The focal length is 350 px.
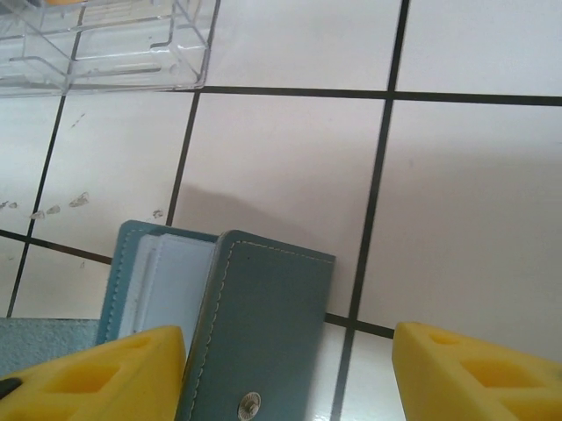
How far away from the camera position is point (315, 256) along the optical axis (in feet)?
0.449

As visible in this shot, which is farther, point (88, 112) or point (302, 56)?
point (88, 112)

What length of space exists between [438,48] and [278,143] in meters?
0.080

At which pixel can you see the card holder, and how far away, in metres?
[264,325], 0.109 metres

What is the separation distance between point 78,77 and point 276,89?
0.438 feet

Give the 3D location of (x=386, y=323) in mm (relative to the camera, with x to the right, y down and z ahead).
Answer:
(43, 44, 139)

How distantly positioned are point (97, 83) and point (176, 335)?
0.603ft

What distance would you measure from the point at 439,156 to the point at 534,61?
5.1cm

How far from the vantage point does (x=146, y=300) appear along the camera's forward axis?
0.130 metres

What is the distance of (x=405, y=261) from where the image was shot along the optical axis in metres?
0.140

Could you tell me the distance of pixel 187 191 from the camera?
179mm

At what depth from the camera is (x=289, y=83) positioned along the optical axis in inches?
6.63

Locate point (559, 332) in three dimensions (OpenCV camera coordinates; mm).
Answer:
(98, 42, 121)

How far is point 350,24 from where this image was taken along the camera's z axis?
0.532 ft

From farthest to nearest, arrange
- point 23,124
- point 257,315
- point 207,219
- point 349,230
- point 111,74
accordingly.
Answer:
point 23,124 → point 111,74 → point 207,219 → point 349,230 → point 257,315

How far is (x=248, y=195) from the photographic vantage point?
16.7cm

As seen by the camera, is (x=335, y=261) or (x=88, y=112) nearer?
(x=335, y=261)

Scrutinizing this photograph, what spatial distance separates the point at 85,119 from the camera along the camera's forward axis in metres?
0.210
